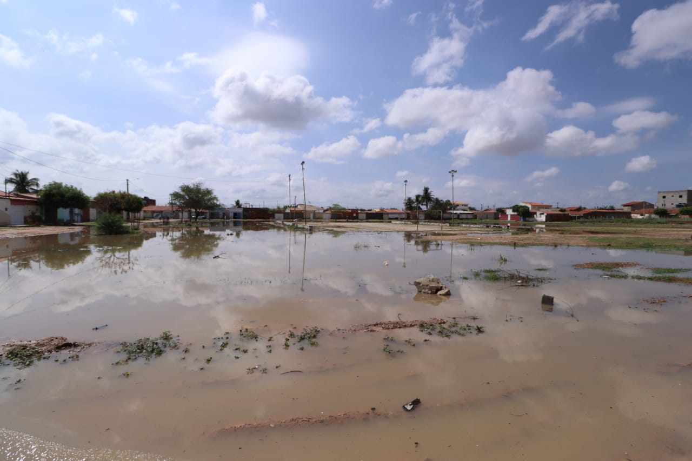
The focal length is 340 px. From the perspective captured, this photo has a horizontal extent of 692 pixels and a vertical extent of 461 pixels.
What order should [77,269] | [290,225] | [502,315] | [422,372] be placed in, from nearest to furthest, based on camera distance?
[422,372] < [502,315] < [77,269] < [290,225]

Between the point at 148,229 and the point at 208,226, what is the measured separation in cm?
1048

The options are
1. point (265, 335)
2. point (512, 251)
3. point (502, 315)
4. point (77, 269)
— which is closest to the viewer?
point (265, 335)

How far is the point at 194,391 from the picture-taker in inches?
205

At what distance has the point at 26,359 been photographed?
6027 mm

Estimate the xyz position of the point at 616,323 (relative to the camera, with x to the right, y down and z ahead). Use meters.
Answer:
(6.75, 2.33, 8.39)

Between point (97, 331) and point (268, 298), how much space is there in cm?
427

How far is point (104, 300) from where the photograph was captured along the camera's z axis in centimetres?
994

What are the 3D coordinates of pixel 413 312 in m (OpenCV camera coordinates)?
(1.88, 2.26, 9.31)

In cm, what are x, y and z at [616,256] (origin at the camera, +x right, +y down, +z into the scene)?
(1633, 157, 2030)

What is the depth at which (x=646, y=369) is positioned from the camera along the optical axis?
19.9ft

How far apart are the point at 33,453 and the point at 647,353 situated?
10009mm

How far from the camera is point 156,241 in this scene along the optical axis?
2769 centimetres

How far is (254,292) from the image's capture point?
11008mm

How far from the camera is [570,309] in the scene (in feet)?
31.1

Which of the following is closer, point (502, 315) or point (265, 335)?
point (265, 335)

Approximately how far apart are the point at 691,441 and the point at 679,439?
0.12 m

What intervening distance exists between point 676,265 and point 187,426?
890 inches

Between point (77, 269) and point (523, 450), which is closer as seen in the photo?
point (523, 450)

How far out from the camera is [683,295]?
1114 centimetres

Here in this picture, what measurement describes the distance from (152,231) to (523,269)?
124 feet

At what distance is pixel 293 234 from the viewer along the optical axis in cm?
3659

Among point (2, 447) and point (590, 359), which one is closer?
point (2, 447)
